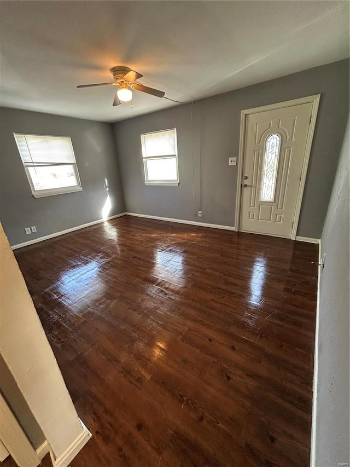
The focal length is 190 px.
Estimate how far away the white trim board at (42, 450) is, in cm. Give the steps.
Endpoints: (37, 455), (48, 444)
Real size ≈ 7.8 cm
Size in the image = √((48 − 37)² + (455 − 444)²) = 16 px
Depth = focal length × real size / size in the image = 190 × 7.8 / 16 = 92.6 cm
